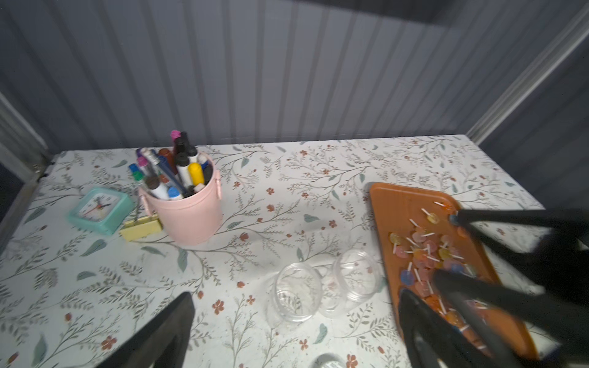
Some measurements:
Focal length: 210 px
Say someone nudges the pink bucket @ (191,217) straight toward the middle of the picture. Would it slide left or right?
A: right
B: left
A
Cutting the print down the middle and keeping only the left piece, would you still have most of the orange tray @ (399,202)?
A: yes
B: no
B
